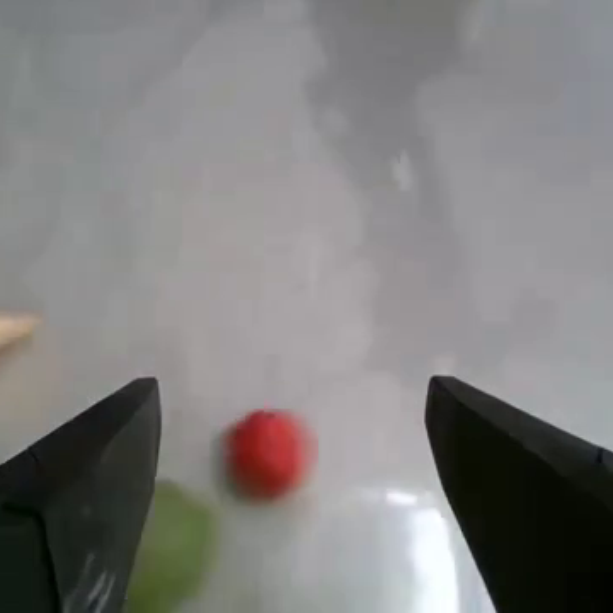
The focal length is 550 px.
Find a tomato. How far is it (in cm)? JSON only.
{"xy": [269, 450], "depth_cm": 20.3}
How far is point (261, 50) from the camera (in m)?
0.375
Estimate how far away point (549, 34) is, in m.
0.374
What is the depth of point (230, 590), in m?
0.205
